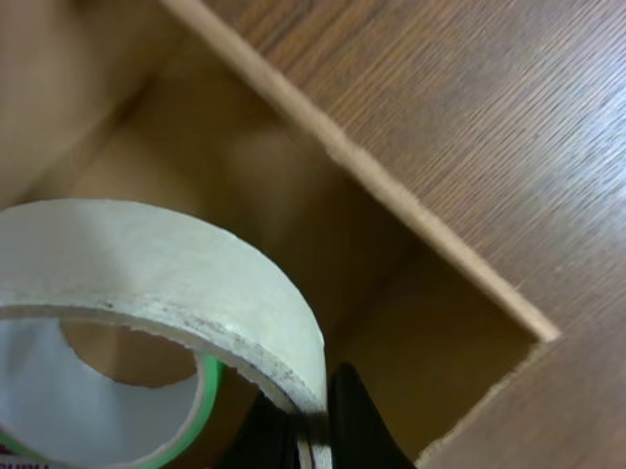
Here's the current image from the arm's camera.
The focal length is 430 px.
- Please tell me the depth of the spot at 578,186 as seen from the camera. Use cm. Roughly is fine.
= 18
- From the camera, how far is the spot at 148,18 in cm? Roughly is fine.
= 17
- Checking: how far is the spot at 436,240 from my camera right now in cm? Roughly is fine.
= 19
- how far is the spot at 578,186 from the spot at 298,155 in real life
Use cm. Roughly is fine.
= 12
